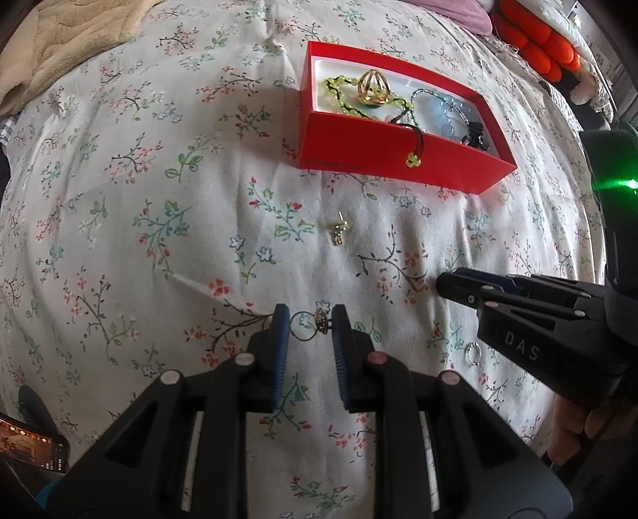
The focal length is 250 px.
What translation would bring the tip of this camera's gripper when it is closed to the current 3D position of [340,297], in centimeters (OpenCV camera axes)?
(2.0, -0.6, 1.9)

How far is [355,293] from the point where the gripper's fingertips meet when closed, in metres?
0.037

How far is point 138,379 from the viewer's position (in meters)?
0.111

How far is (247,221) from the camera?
0.146 m

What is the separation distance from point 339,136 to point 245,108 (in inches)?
3.67

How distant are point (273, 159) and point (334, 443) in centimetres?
19.5

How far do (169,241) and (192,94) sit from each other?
13.8 cm

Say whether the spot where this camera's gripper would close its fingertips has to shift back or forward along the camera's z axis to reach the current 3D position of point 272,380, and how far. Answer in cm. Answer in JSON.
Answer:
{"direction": "back", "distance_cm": 5.9}

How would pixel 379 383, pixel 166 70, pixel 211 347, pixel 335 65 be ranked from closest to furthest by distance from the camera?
1. pixel 379 383
2. pixel 211 347
3. pixel 335 65
4. pixel 166 70

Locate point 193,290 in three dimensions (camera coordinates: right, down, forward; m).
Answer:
(-0.068, 0.023, 0.133)

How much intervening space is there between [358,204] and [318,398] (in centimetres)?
12.8

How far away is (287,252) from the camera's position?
5.82 inches

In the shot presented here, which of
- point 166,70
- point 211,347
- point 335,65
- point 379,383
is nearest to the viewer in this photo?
point 379,383

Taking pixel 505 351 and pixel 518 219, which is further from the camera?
pixel 518 219

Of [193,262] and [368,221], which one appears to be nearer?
[193,262]

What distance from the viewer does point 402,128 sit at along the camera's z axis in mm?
125

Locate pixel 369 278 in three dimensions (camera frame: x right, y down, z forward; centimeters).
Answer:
(3.9, 1.8, 15.5)

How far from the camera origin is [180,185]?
0.146 meters

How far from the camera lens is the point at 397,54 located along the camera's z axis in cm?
23.2

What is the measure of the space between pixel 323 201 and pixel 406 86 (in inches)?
5.17

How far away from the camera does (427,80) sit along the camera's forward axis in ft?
0.543

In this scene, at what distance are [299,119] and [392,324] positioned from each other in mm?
169

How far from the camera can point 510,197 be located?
0.192 meters

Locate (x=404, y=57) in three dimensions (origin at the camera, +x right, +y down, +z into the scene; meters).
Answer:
(0.127, -0.257, 0.233)

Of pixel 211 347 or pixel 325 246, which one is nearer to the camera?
pixel 211 347

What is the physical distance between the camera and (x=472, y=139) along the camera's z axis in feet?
0.494

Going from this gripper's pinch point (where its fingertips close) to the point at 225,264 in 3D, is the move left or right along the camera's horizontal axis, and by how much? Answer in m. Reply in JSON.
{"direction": "left", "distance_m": 0.049}
